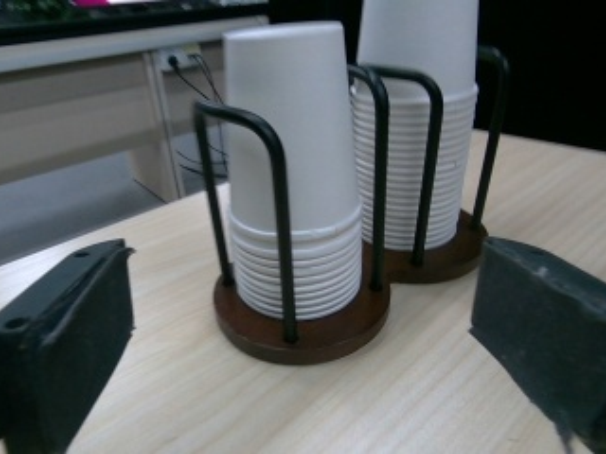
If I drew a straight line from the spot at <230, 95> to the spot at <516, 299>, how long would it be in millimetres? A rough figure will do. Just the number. 147
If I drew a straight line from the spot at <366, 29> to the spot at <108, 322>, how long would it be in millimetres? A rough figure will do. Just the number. 219
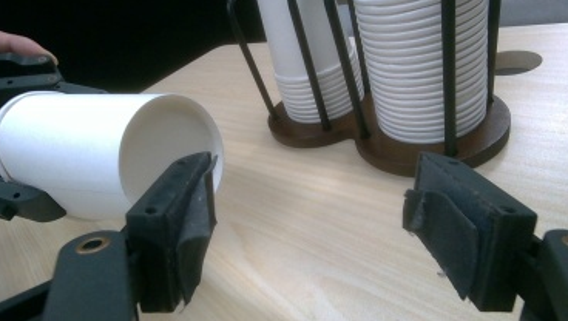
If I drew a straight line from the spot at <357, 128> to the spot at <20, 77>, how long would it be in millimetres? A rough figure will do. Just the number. 229
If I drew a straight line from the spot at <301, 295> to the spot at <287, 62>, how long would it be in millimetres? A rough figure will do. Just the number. 174
